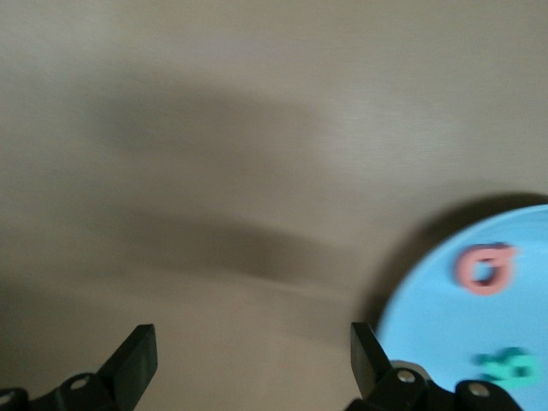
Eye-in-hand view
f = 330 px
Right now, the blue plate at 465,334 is 6in from the gripper tips.
